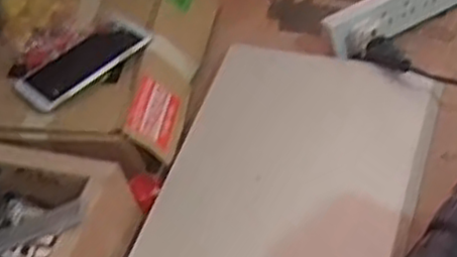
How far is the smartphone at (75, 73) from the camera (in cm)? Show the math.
Edge pixels: (25, 102), (142, 29)
Physical span across the line of sight ≈ 14.9 cm
Span in pixels = √((142 - 25)² + (102 - 29)²) = 138 px
Focal length ≈ 720 px
Depth = focal length × physical span / span in pixels = 720 × 14.9 / 138 = 77.7 cm
